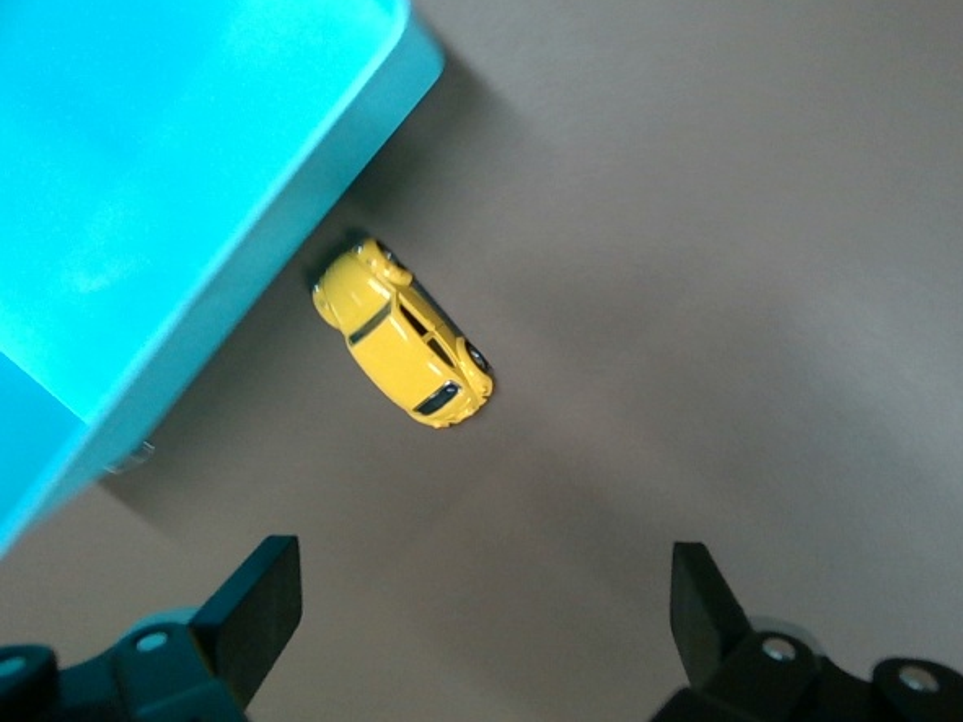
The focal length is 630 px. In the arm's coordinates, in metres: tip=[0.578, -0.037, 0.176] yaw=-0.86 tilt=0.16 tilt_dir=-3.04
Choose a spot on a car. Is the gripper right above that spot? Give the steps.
Car: pixel (404, 354)
Going straight down, the gripper lands at: (537, 380)
Offset right in the image: about -0.063 m
Offset up in the image: about 0.022 m
Image right, in the arm's axes = (cos(yaw), sin(yaw)) = (cos(-0.86), sin(-0.86)) = (0.652, -0.758)
Image up, in the arm's axes = (-sin(yaw), cos(yaw)) = (0.758, 0.652)
Move = offset right * image right + offset up * image up = -0.063 * (0.652, -0.758) + 0.022 * (0.758, 0.652) = (-0.024, 0.062) m
New position = tip + move = (0.578, -0.037) + (-0.024, 0.062) = (0.554, 0.025) m
Length of the move = sqrt((-0.024)^2 + 0.062^2) = 0.066 m
Lined up (within 0.02 m)? 0.066 >= 0.02, so no
